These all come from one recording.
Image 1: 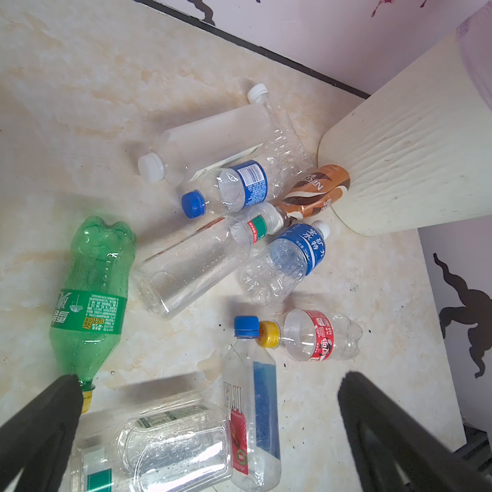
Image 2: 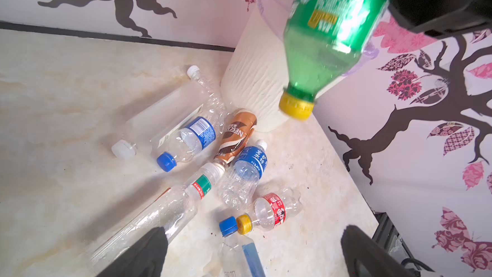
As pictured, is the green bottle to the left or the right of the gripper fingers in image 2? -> right
